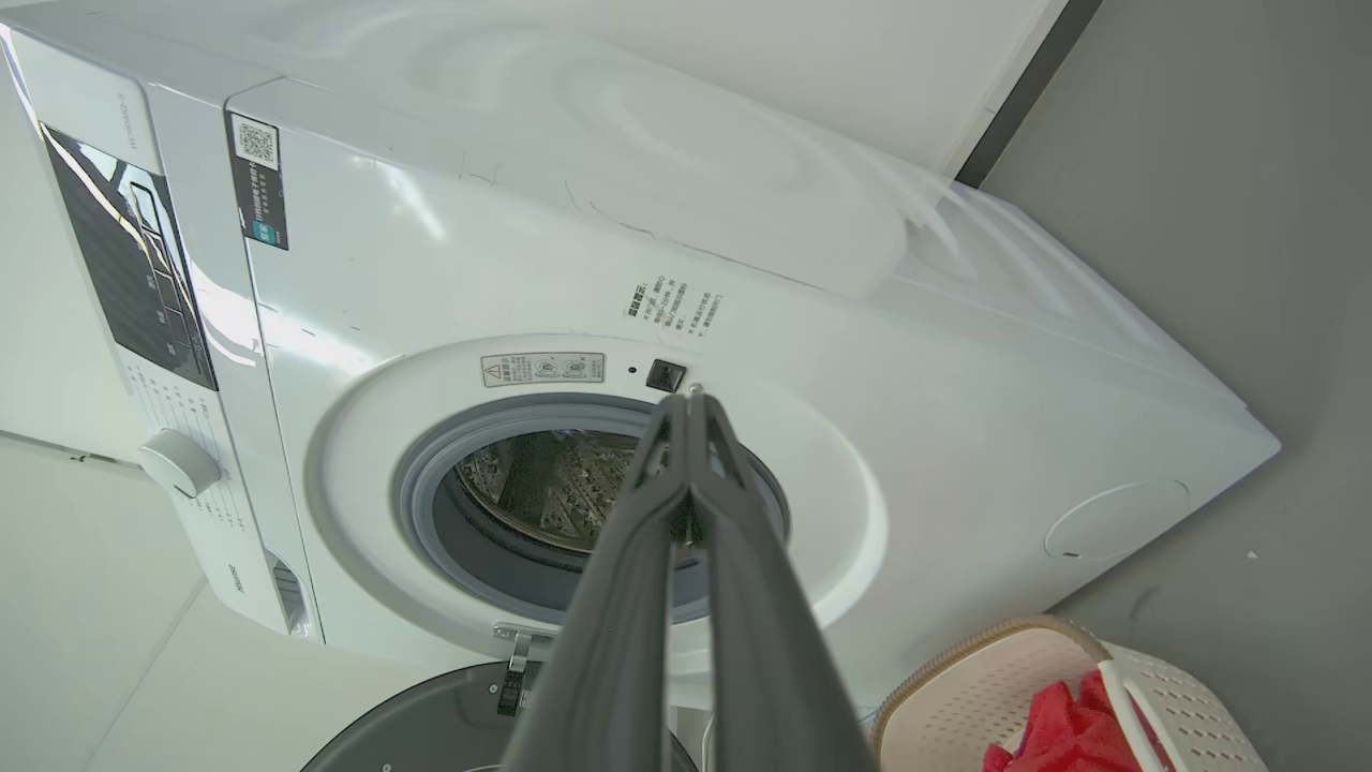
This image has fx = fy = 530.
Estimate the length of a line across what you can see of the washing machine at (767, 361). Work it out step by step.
Physical span ~ 82.6 cm
Opposite edges: (102, 312), (1235, 396)
Apparent span = sqrt((1235 - 102)**2 + (396 - 312)**2) = 1136 px
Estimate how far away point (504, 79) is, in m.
0.38
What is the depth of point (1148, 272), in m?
0.53
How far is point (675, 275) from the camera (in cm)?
28.1
